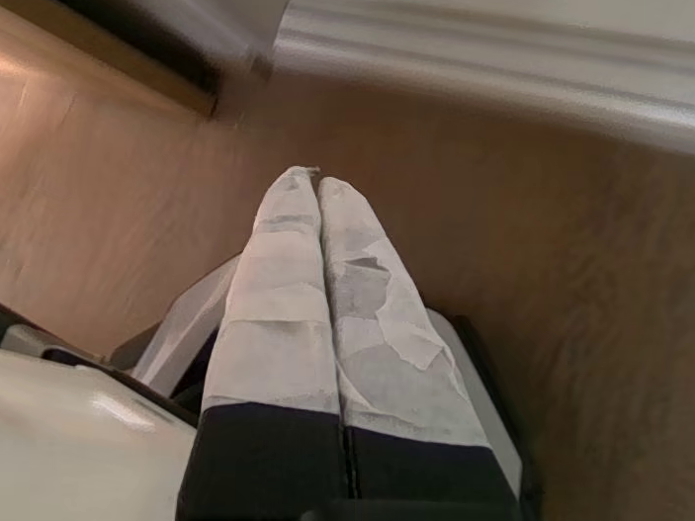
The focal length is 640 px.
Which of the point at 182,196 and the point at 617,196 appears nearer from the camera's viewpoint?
the point at 617,196

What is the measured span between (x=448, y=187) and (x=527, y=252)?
13.9 centimetres

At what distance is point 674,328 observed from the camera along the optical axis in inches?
31.37

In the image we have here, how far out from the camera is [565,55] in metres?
0.804

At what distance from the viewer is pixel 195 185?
1.092 metres

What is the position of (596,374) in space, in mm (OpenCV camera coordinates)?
(298, 137, 822)

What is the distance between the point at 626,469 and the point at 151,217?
2.691 feet

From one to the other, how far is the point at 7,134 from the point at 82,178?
286mm

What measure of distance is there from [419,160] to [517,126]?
13.9 cm

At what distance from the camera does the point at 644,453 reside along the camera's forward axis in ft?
2.606

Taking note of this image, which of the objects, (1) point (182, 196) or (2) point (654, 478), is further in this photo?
(1) point (182, 196)

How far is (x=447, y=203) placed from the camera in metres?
0.913

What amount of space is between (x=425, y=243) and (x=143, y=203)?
21.20 inches

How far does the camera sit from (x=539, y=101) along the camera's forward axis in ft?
2.687

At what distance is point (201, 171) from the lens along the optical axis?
3.570 ft

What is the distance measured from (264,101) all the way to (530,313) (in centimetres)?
53.5

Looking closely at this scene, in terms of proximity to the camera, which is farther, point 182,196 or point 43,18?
point 182,196

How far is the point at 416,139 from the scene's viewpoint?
94.0 centimetres

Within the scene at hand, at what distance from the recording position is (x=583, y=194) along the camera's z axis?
85.0 centimetres

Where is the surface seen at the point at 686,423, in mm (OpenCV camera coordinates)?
(379, 183, 782)

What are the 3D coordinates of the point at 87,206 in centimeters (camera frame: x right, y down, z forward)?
(-51.7, -10.7, 119.9)
